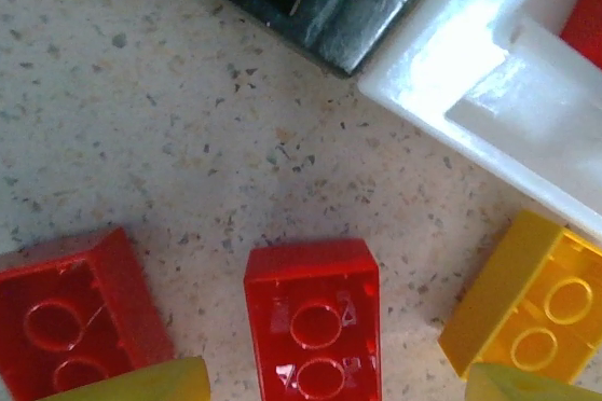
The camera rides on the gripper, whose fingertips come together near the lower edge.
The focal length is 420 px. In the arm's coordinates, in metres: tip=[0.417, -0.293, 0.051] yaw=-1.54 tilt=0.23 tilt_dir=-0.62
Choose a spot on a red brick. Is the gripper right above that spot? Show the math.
Red brick: at (315, 370)
Where the gripper would land: (329, 350)
Error right in the picture ≈ -0.003 m
Error up in the picture ≈ -0.006 m
Picture right, in the arm's axes = (cos(yaw), sin(yaw)) = (cos(-1.54), sin(-1.54)) = (0.031, -1.000)
Picture up, in the arm's axes = (-sin(yaw), cos(yaw)) = (1.000, 0.031)
Move = error right · picture right + error up · picture up = -0.003 · (0.031, -1.000) + (-0.006) · (1.000, 0.031) = (-0.006, 0.003) m
New position = tip + move = (0.417, -0.293) + (-0.006, 0.003) = (0.411, -0.290) m
Length of the move = √((-0.006)² + 0.003²) = 0.007 m
Lined up (within 0.02 m)? 0.007 < 0.02, so yes
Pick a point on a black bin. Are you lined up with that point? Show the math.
Black bin: at (319, 3)
Where the gripper would land: (329, 350)
Error right in the picture ≈ -0.003 m
Error up in the picture ≈ 0.075 m
Picture right, in the arm's axes = (cos(yaw), sin(yaw)) = (cos(-1.54), sin(-1.54)) = (0.031, -1.000)
Picture up, in the arm's axes = (-sin(yaw), cos(yaw)) = (1.000, 0.031)
Move = error right · picture right + error up · picture up = -0.003 · (0.031, -1.000) + 0.075 · (1.000, 0.031) = (0.075, 0.005) m
New position = tip + move = (0.417, -0.293) + (0.075, 0.005) = (0.492, -0.288) m
Length of the move = √(0.075² + 0.005²) = 0.075 m
Lined up (within 0.02 m)? 0.075 ≥ 0.02, so no
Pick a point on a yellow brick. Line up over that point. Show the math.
Yellow brick: at (542, 310)
Where the gripper would land: (329, 350)
Error right in the picture ≈ 0.056 m
Error up in the picture ≈ 0.008 m
Picture right, in the arm's axes = (cos(yaw), sin(yaw)) = (cos(-1.54), sin(-1.54)) = (0.031, -1.000)
Picture up, in the arm's axes = (-sin(yaw), cos(yaw)) = (1.000, 0.031)
Move = error right · picture right + error up · picture up = 0.056 · (0.031, -1.000) + 0.008 · (1.000, 0.031) = (0.010, -0.056) m
New position = tip + move = (0.417, -0.293) + (0.010, -0.056) = (0.427, -0.349) m
Length of the move = √(0.010² + (-0.056)²) = 0.057 m
Already lined up (within 0.02 m)? 0.057 ≥ 0.02, so no
